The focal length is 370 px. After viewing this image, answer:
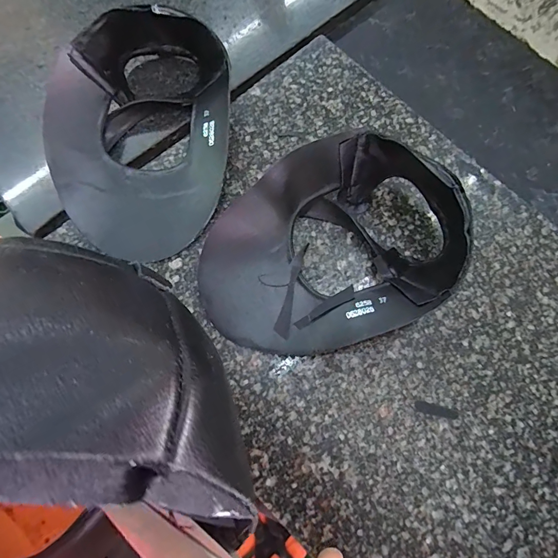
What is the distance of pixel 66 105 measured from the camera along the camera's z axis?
0.325 metres

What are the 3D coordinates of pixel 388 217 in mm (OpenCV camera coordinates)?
(102, -57, 346)

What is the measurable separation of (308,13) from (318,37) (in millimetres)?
36

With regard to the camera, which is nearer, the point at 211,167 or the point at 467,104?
the point at 211,167

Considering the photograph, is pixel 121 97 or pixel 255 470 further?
pixel 121 97

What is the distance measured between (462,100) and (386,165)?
0.166 m

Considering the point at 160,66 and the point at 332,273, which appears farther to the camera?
the point at 160,66

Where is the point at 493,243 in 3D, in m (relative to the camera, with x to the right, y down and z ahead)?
(0.196, -0.032, 0.342)

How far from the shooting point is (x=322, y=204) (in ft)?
1.099

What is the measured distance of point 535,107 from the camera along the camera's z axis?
41.1cm

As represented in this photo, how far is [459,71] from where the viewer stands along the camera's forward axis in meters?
0.423

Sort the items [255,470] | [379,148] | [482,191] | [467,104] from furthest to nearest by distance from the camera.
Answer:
[467,104], [482,191], [379,148], [255,470]

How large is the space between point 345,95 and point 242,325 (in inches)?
10.23

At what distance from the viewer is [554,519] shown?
0.281 meters

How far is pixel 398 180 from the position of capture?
357mm

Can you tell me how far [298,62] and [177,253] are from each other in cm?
24.5

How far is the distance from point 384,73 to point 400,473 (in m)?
0.398

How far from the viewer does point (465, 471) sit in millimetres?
287

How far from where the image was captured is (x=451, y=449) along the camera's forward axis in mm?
290

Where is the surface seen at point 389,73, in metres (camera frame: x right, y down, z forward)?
(0.123, -0.229, 0.415)

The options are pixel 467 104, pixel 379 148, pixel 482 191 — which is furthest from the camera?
pixel 467 104

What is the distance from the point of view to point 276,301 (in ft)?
1.022

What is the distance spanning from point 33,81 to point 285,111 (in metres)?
0.263
